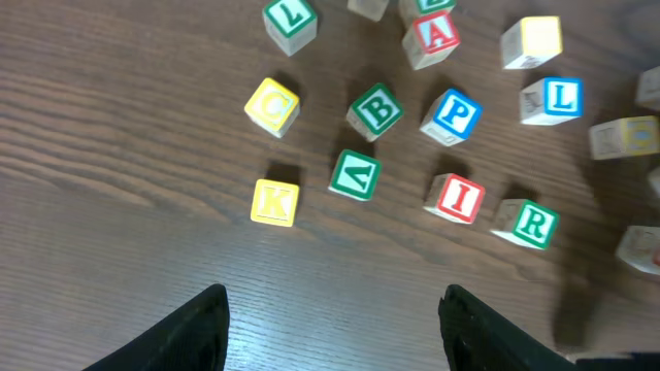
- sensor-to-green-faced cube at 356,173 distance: 24 centimetres
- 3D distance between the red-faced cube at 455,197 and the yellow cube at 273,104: 15 centimetres
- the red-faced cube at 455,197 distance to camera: 25 centimetres
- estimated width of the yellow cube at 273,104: 3 centimetres
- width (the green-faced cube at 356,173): 3 centimetres
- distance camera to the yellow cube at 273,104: 24 centimetres
